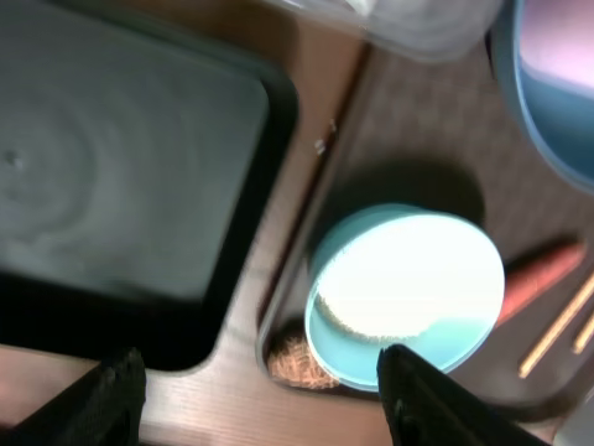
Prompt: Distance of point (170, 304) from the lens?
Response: 0.261 meters

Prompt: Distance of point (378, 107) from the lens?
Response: 0.235 meters

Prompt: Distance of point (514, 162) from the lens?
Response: 0.268 meters

